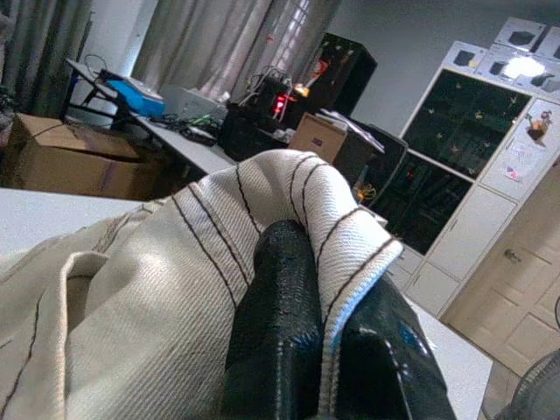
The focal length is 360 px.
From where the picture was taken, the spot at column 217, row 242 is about 101 millimetres away.
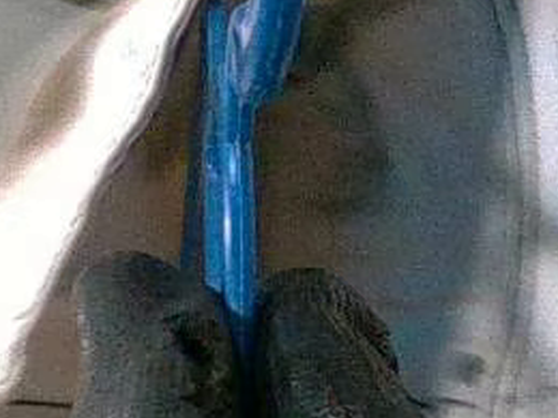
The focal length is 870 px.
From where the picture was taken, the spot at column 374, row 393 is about 71 millimetres away.
